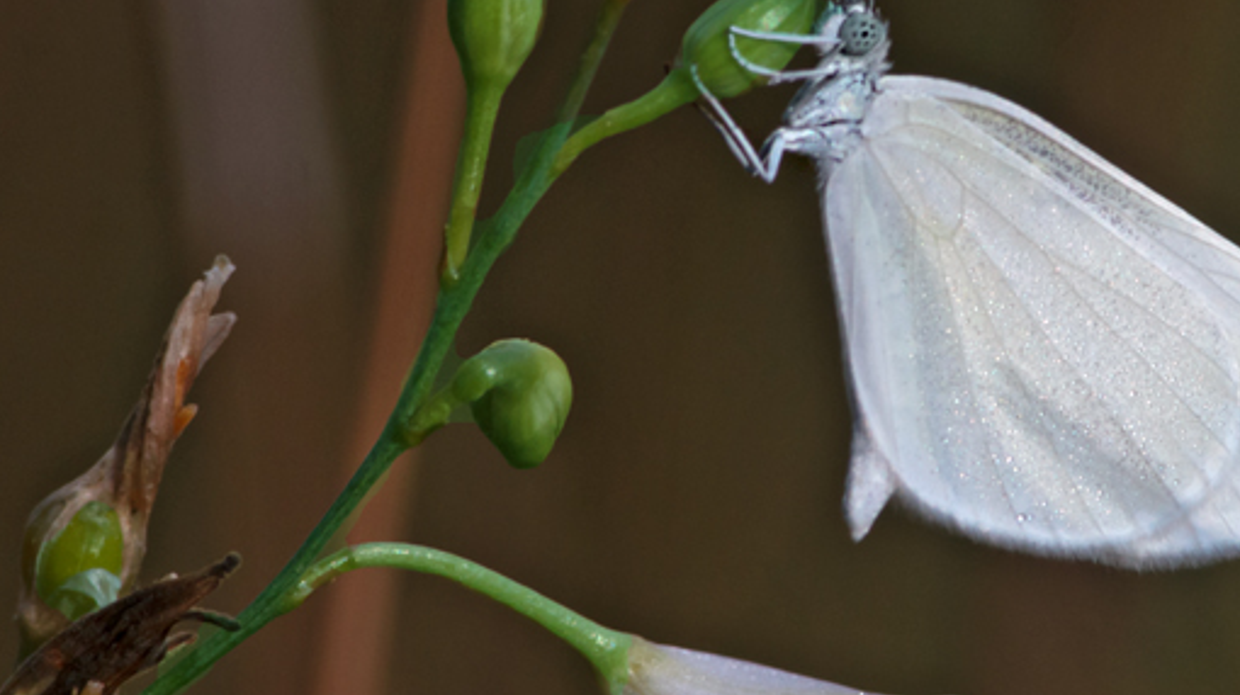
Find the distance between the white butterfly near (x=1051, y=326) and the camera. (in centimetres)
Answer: Approximately 9.5 centimetres.
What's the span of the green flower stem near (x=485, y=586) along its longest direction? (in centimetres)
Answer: Approximately 1.1 centimetres.
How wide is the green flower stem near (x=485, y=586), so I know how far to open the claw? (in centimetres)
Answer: Approximately 0.1 centimetres.
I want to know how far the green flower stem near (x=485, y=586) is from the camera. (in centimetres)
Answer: Approximately 6.8 centimetres.
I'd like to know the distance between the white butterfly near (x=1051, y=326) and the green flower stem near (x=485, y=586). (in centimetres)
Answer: Approximately 3.6 centimetres.
